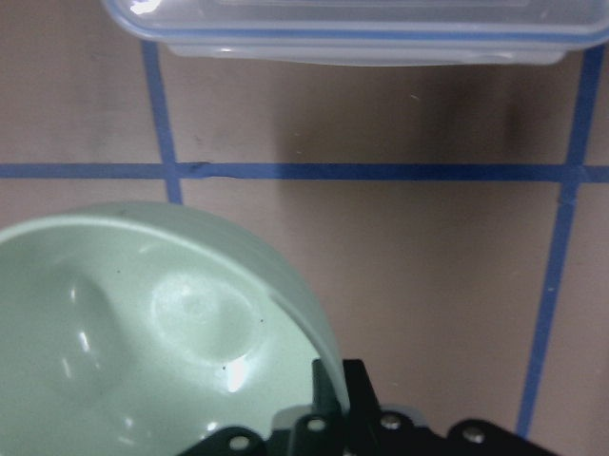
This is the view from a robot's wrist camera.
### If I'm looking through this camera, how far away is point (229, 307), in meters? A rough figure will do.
About 0.20 m.

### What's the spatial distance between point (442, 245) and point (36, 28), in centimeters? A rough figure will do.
Approximately 27 cm.

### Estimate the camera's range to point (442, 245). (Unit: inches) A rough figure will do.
That's 11 in.

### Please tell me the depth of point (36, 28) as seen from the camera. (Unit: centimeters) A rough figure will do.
Roughly 26 cm.

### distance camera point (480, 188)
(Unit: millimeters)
It's about 258 mm away.

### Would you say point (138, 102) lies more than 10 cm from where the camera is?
Yep

